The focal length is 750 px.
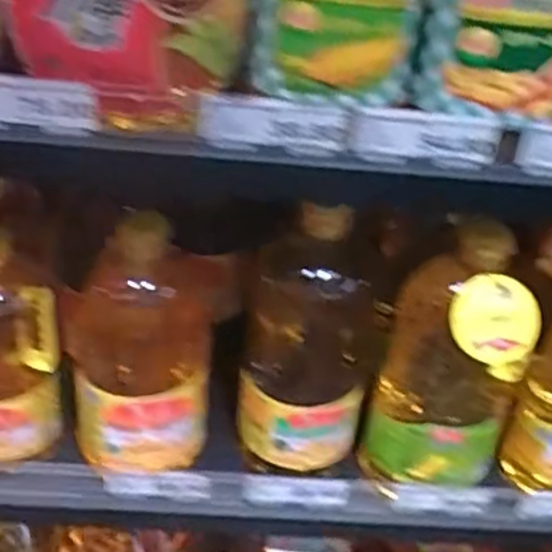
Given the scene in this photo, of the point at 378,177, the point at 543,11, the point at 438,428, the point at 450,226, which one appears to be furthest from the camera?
the point at 450,226

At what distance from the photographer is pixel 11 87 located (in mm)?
453

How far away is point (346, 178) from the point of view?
0.50m

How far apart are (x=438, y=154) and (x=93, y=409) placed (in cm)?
37.2

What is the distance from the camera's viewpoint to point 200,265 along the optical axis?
0.79 meters

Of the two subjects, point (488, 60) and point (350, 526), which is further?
point (350, 526)

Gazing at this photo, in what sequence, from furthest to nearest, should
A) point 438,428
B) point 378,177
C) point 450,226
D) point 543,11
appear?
1. point 450,226
2. point 438,428
3. point 378,177
4. point 543,11

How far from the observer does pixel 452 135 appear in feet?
1.55

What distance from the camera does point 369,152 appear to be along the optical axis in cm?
47.9

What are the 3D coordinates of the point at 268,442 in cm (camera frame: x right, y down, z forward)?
(-0.6, 14.8, 69.6)

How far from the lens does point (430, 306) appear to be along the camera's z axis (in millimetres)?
620

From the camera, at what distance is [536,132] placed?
0.47 meters

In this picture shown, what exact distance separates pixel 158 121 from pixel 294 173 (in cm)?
9.4

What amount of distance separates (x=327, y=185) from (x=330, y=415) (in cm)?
24.7

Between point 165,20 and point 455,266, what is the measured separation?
30.1 centimetres

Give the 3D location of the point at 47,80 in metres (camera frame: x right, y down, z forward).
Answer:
(-0.138, -0.118, 0.450)

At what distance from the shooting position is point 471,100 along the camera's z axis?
0.47 m

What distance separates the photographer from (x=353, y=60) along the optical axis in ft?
1.50

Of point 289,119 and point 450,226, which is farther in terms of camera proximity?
point 450,226

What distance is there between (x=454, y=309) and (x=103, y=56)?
323mm

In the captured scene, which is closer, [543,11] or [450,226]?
[543,11]

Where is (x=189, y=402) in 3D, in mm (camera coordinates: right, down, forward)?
(-74, 108, 669)

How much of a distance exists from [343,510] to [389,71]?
42.5cm
